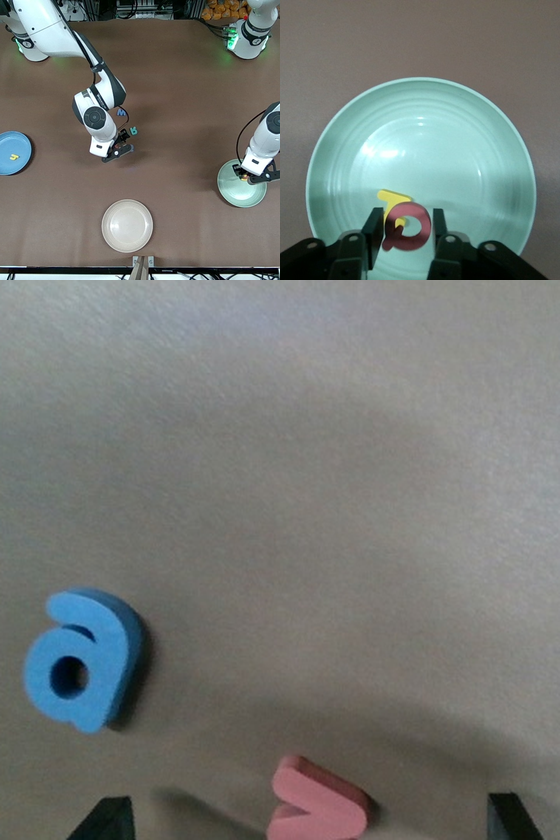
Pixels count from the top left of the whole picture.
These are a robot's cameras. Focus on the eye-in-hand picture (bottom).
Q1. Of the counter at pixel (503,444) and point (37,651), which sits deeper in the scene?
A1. point (37,651)

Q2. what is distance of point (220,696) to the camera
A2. approx. 0.154 m

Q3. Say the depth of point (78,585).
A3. approx. 0.157 m

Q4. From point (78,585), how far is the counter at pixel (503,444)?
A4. approx. 0.109 m

